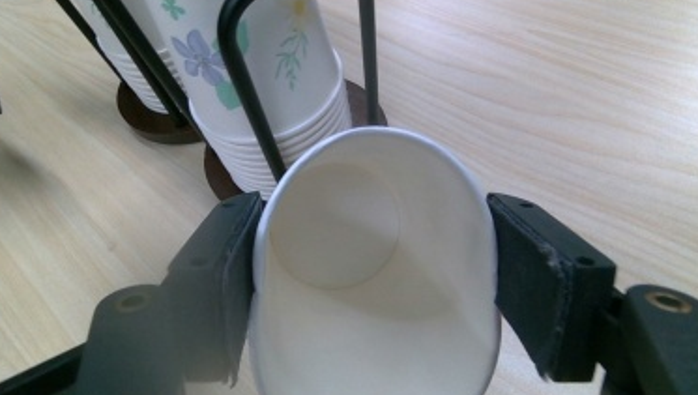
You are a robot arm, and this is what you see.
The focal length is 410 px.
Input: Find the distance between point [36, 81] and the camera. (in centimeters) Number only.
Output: 31.2
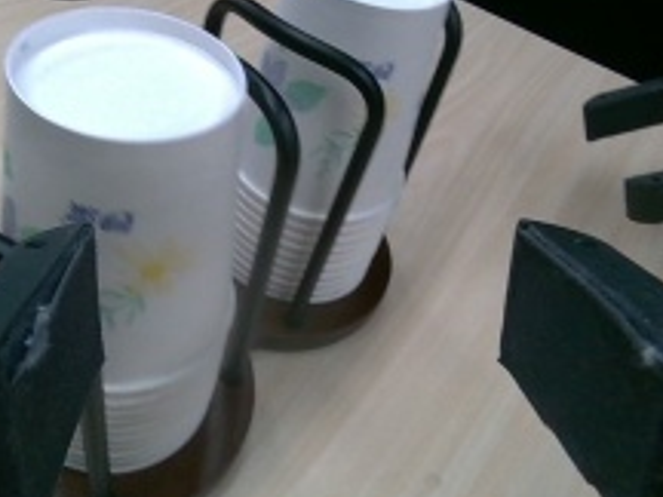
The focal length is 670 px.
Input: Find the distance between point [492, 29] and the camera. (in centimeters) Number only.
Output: 54.2
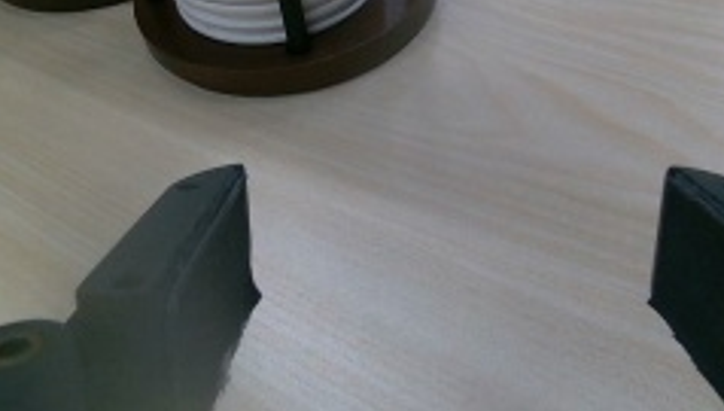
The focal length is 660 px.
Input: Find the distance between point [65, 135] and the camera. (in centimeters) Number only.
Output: 21.1
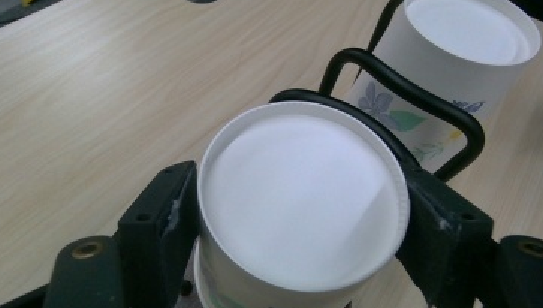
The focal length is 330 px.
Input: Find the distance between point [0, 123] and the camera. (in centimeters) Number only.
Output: 24.2
